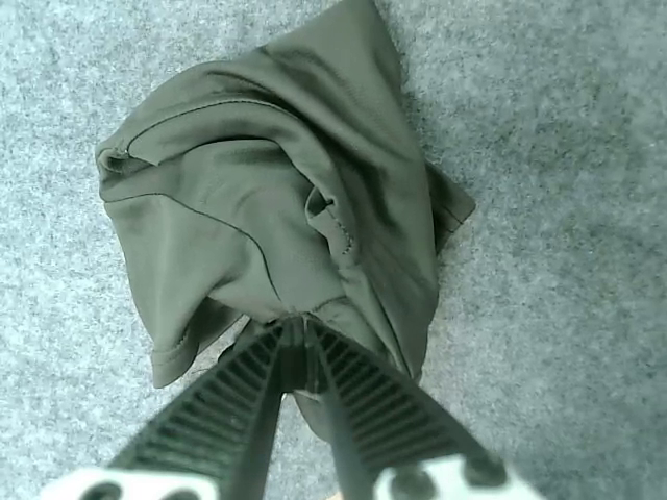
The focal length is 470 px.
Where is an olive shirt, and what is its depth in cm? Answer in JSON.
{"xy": [272, 192], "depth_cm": 19.1}
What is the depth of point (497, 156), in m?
0.226
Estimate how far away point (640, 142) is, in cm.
22.0
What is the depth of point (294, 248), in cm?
18.4
